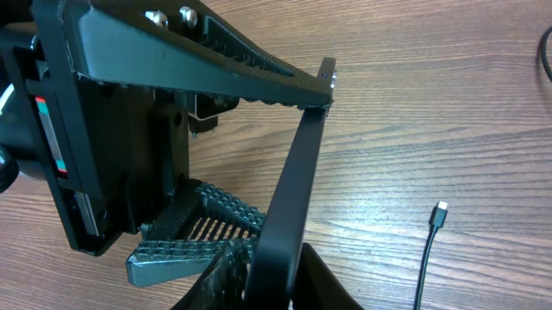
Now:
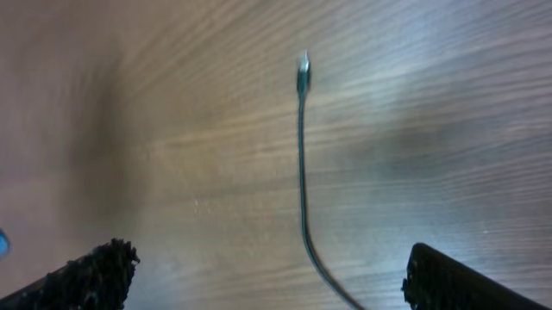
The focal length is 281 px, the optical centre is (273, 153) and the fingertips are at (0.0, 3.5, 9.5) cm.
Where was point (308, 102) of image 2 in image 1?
[436, 235]
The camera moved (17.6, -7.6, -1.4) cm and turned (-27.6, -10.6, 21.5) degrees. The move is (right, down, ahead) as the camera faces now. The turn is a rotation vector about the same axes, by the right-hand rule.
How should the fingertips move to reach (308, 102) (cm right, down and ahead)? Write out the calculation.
Match in image 1: (436, 235)
Lens distortion: small
Without the rotation = (436, 235) rotated by (27.6, 10.6, -21.5) degrees = (517, 12)
Disparity in x = 517 − 308 = 209 px
Pixels from centre = 517 − 273 = 244 px
Depth = (focal length × move right − pixels from centre × move ahead) / disparity = (281 × 17.6 − 244 × (-1.4)) / 209 = (4945.6 − (-341.6)) / 209 = 5287.2 / 209 = 25.3 cm
Right of the camera = (x − centre x) × depth / focal length = (308 − 273) × 25.3 / 281 = 3.2 cm
Down from the camera = (y − centre y) × depth / focal length = (102 − 153) × 25.3 / 281 = -4.6 cm
Offset = (right, down, depth) − fingertips = (3.2, -4.6, 25.3) − (0.0, 3.5, 9.5) = (3.2, -8.1, 15.8) cm
Would the fingertips close on that exact spot? no
